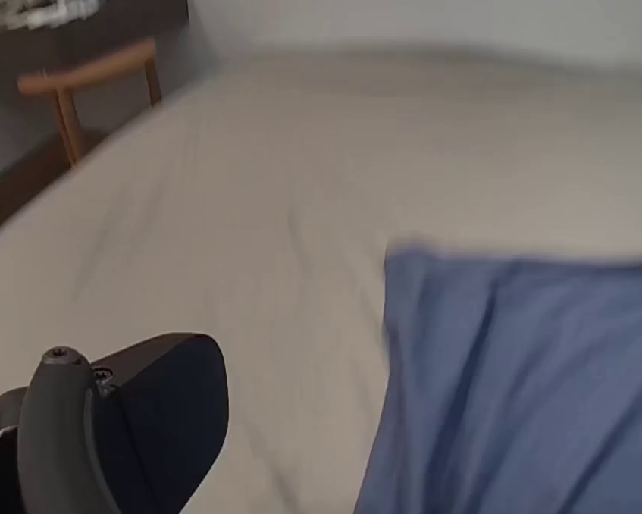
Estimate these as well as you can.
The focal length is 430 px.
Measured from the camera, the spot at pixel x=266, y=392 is 43.6cm away.
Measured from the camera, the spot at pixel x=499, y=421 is 37.1cm away.
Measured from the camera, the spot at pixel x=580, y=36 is 102.1cm away.
